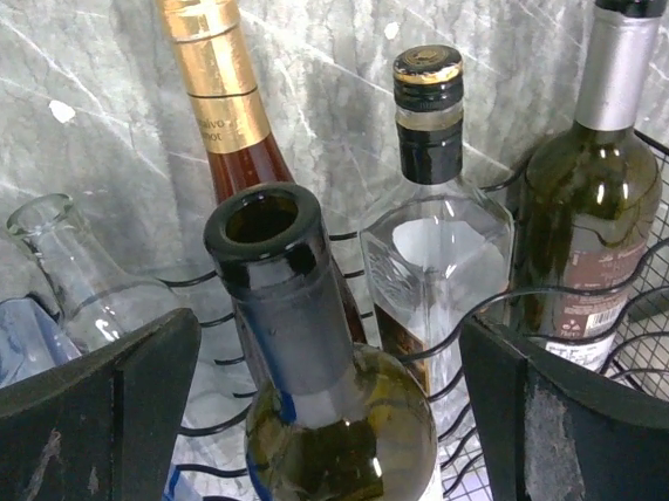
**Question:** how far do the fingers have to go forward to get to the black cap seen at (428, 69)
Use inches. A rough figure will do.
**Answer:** about 4 in

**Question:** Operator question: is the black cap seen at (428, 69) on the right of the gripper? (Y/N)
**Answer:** Y

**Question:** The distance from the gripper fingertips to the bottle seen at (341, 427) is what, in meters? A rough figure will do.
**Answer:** about 0.04 m

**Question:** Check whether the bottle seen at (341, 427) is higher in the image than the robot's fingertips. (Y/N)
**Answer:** N

